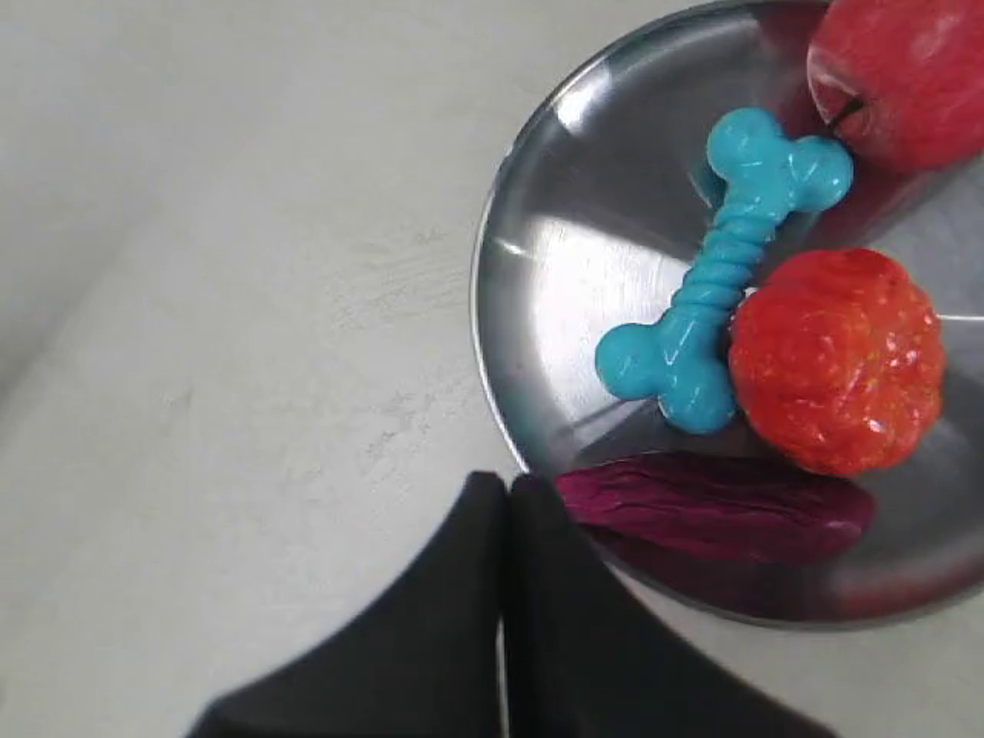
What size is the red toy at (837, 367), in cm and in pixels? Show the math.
Physical size ~ 7.7 cm
Edge pixels: (832, 252), (842, 474)
Size in pixels = sqrt((842 - 832)**2 + (474 - 252)**2) = 222 px
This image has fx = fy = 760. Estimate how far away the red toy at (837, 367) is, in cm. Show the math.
Depth = focal length * physical size / size in pixels = 760 * 7.7 / 222 = 26.4 cm
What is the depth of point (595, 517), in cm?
28.2
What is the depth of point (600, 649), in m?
0.069
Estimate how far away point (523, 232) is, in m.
0.329
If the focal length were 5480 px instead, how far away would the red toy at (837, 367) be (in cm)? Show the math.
Depth = focal length * physical size / size in pixels = 5480 * 7.7 / 222 = 190.1 cm
